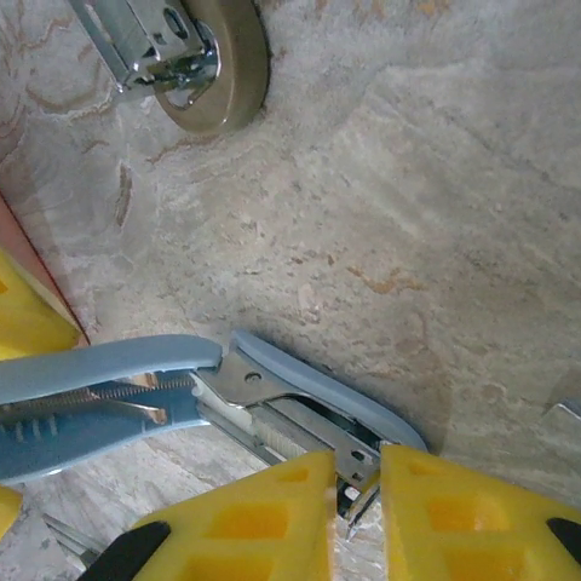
Tell me how to nudge the arm so it's aiming right at the stapler located at (41, 412). Roughly is fine.
The end effector points straight at the stapler located at (41, 412) after shifting 7 centimeters left and 0 centimeters up.
